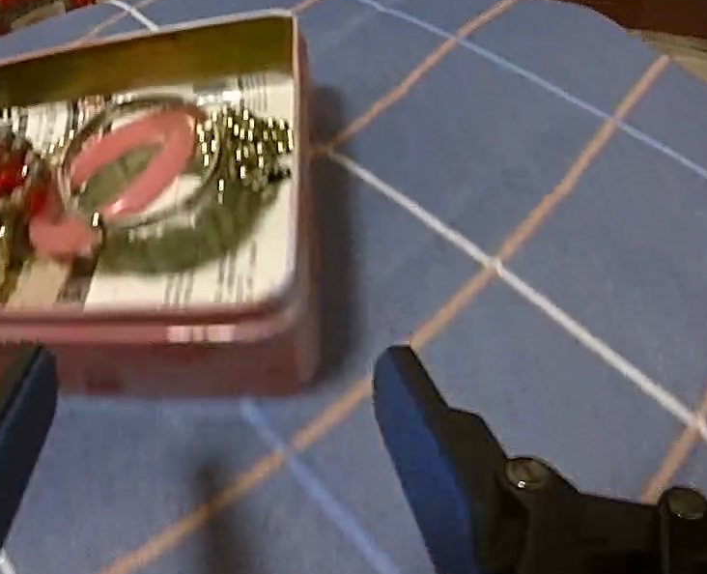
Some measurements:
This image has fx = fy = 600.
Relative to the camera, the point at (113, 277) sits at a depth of 8.0 inches.
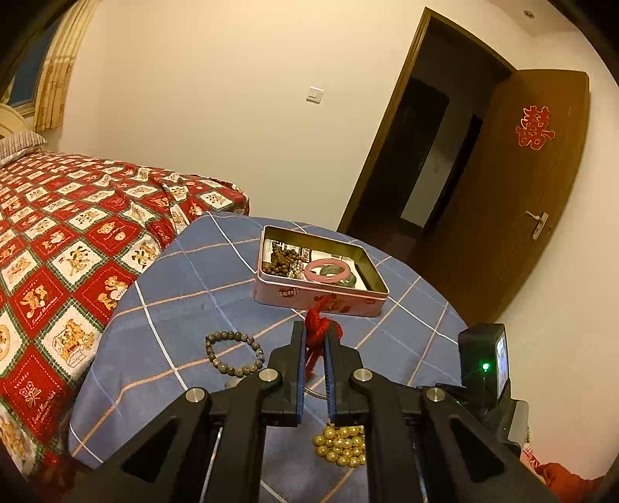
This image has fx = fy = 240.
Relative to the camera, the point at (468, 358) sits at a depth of 5.1 inches.
